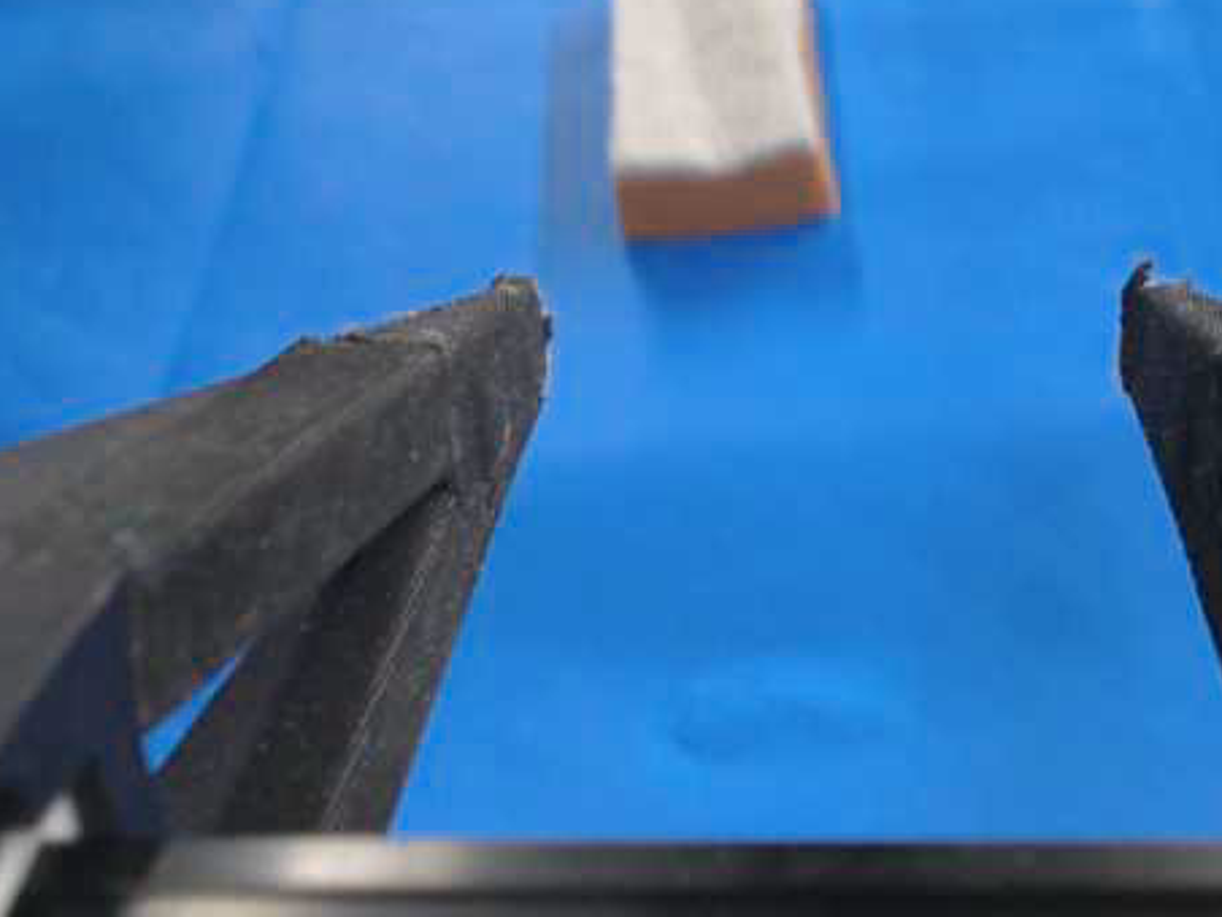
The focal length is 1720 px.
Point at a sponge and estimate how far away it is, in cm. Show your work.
Location: (717, 85)
Endpoints: (612, 80), (816, 54)
Size in pixels = √((816 − 612)² + (80 − 54)²) = 206 px
Real size ≈ 5.6 cm
Distance = focal length × real size / size in pixels = 1720 × 5.6 / 206 = 46.8 cm
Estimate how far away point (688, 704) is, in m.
0.372
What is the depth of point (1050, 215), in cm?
45.4
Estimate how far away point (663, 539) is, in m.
0.398
